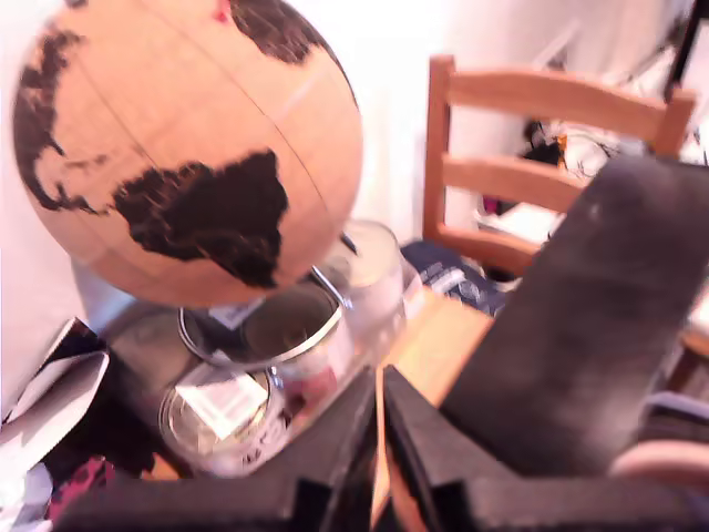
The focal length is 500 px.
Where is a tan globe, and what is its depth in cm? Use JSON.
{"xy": [187, 143], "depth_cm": 27.2}
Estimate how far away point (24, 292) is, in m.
0.440
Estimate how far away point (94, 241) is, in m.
0.299
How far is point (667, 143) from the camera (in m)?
0.558
